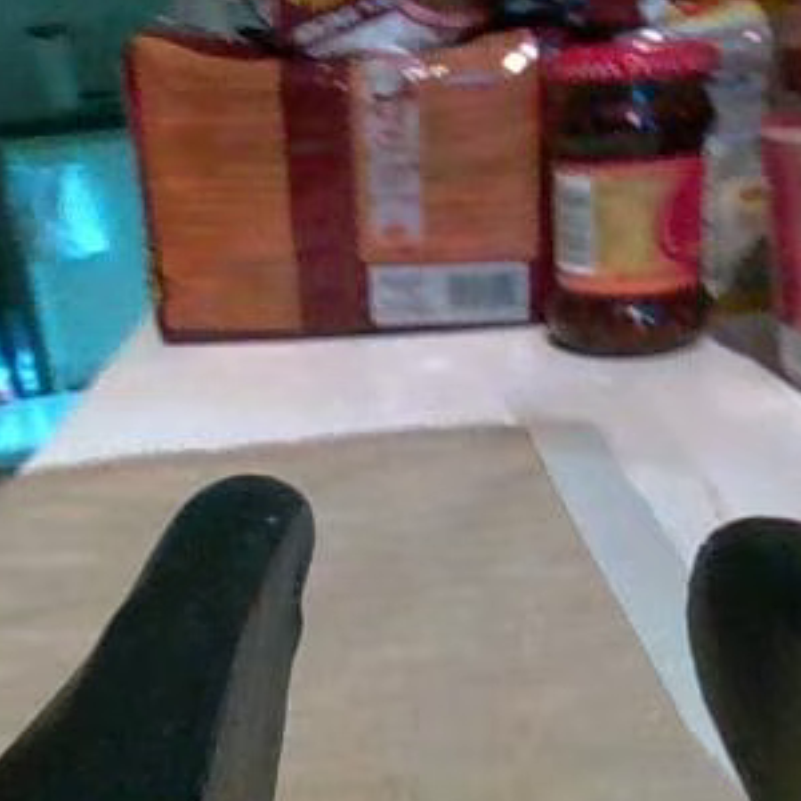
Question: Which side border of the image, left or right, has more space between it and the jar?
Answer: Left

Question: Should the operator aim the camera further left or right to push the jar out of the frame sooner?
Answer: Left

